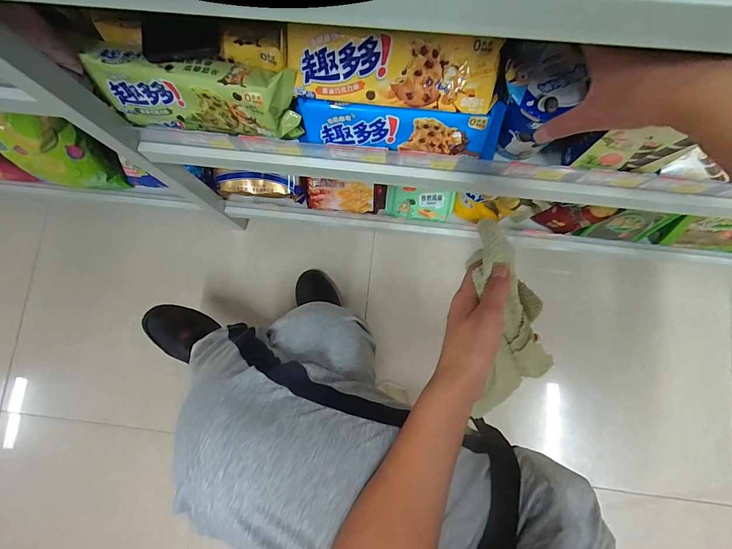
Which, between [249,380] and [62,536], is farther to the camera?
[62,536]

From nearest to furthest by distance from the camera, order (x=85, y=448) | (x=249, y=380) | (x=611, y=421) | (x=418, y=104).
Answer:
(x=249, y=380)
(x=418, y=104)
(x=611, y=421)
(x=85, y=448)

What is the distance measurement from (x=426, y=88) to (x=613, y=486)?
89.1 centimetres

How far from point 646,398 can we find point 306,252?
32.76 inches

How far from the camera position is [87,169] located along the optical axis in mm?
659

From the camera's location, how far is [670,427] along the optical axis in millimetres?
774

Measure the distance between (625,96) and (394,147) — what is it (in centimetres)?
22.1

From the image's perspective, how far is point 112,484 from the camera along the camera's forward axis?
0.91m

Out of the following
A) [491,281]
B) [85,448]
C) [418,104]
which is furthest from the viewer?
[85,448]

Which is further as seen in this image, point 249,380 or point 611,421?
point 611,421

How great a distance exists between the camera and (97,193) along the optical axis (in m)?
0.72

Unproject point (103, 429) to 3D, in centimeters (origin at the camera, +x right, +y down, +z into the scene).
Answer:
(-64.5, 38.0, 86.9)

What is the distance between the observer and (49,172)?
2.117 feet

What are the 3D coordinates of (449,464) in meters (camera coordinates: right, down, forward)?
(0.060, 0.135, 0.253)

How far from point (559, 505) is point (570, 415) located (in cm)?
57.6

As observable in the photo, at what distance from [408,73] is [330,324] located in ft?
0.85

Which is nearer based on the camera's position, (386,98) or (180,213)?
(386,98)

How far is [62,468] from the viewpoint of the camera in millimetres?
858

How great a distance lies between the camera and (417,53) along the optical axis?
0.34 meters

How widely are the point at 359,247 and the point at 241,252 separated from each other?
0.957 ft

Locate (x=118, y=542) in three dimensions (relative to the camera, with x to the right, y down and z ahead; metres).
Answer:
(-0.665, 0.722, 0.951)

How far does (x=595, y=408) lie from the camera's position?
0.78 meters

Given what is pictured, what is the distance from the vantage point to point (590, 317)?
0.80m
